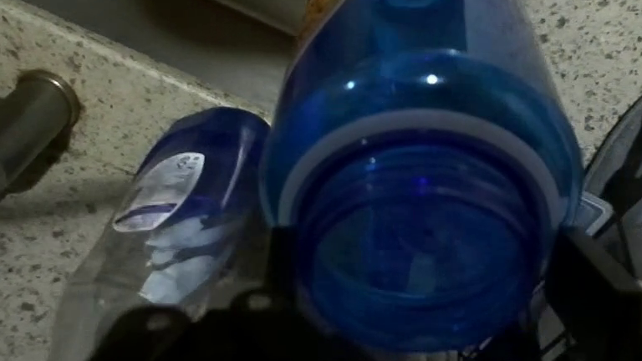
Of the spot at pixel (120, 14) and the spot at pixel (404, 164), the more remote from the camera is the spot at pixel (120, 14).
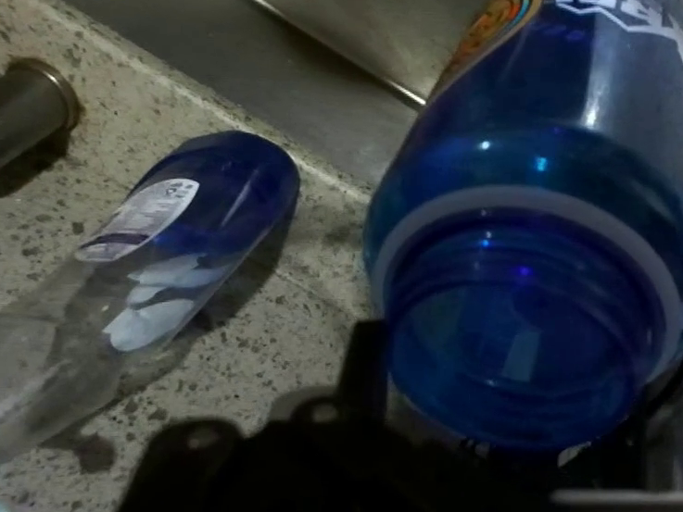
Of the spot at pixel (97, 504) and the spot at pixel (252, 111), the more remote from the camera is the spot at pixel (252, 111).
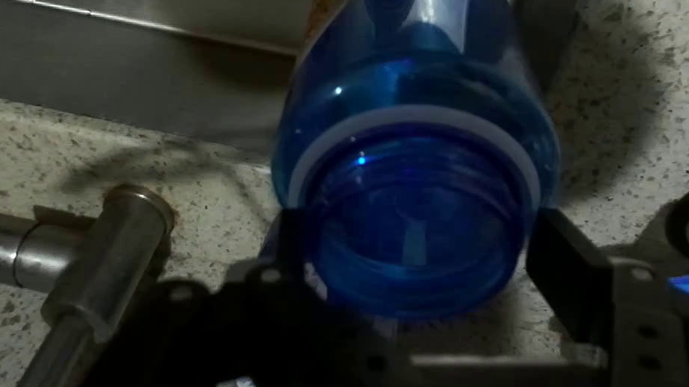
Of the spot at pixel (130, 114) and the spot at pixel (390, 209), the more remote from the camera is the spot at pixel (130, 114).
